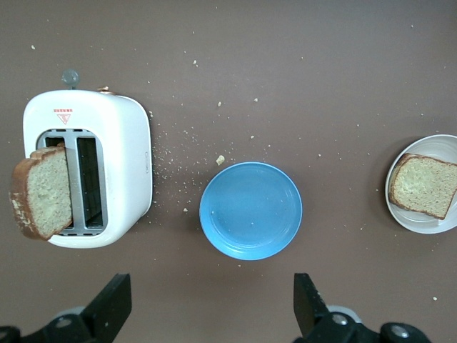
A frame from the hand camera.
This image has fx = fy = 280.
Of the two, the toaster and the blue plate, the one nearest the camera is the toaster.
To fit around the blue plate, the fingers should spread 19.6 cm.
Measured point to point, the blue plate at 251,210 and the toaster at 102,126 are 31.3 cm apart.
